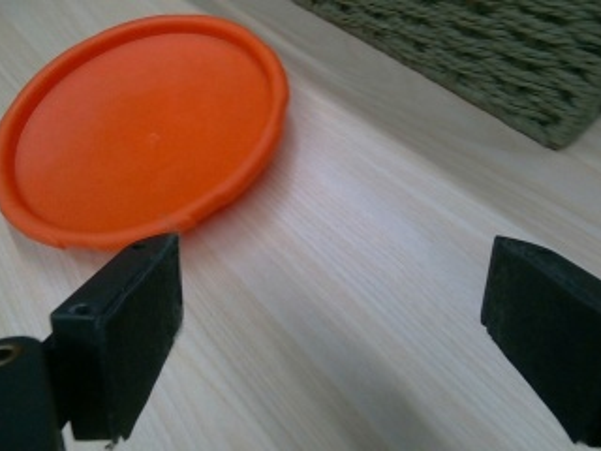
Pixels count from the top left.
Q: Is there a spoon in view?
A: No, there is no spoon in view.
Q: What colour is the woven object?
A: The woven object is a dull green.
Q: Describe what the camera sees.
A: A round orange dish with a raised rim lies on a pale surface with a wood-like grain. Part of a green woven object shows at the top right. Two dark gripper fingers reach in from the left and right edges, with nothing held between them.
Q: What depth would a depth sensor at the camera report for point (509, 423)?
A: That's 13.7 cm.
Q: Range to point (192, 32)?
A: It's roughly 23.8 cm from the lens.
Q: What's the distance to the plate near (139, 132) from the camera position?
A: Roughly 21.7 cm from the viewpoint.
